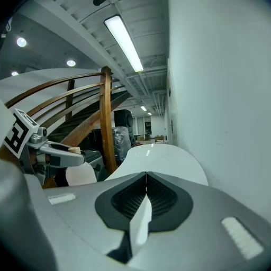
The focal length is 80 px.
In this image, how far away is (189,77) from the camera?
407mm

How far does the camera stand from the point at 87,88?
3.316 feet

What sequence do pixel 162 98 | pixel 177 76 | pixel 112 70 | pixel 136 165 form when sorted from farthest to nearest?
pixel 162 98 > pixel 112 70 > pixel 177 76 > pixel 136 165

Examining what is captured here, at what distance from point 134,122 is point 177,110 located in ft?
9.581

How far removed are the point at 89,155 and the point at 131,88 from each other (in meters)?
2.141

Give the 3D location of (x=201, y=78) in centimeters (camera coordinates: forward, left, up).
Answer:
(27.0, -32.1, 29.6)

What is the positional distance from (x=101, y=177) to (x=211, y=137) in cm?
133.8

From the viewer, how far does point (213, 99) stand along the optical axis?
8.58 inches

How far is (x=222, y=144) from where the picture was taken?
0.624 ft

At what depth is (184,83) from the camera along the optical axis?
537 mm

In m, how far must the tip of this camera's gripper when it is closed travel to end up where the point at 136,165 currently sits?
0.447

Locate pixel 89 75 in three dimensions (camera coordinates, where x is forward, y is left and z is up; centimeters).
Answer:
(100.0, 73.6, 90.1)

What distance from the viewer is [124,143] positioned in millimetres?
1946

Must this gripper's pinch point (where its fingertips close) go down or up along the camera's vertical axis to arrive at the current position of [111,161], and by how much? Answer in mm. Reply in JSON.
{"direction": "down", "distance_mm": 413}

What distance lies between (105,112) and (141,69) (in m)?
1.089

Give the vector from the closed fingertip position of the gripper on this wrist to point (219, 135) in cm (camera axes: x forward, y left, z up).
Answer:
(10.6, -30.8, 5.1)

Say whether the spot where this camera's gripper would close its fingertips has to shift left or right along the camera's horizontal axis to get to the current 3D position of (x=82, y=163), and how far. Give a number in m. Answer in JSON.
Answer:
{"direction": "left", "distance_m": 0.134}

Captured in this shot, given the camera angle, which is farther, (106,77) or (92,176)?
(106,77)

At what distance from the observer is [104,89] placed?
4.285 feet

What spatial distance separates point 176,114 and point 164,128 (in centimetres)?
283.8

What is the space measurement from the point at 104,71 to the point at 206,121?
1.804 meters

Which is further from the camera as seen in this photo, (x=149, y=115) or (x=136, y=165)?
(x=149, y=115)

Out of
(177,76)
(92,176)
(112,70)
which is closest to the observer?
(92,176)

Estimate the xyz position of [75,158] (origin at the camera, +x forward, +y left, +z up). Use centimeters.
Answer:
(15.2, 12.9, -4.8)

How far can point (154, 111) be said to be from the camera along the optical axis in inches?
135.65

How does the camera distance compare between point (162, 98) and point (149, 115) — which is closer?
point (162, 98)

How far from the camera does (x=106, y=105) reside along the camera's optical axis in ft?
4.406
